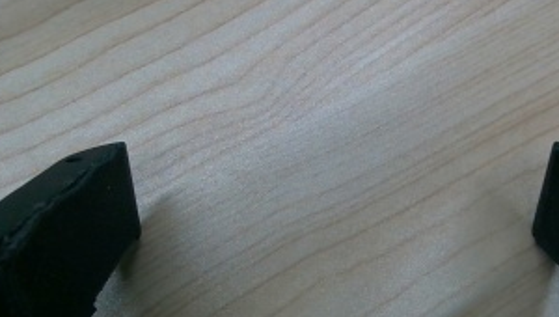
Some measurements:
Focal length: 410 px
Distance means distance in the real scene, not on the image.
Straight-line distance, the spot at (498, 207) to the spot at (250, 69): eight centimetres.
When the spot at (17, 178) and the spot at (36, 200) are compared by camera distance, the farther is the spot at (17, 178).
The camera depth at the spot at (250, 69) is twelve centimetres.
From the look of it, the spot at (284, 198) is ten centimetres from the camera.
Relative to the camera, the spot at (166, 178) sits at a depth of ten centimetres.
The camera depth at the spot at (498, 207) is ten centimetres.
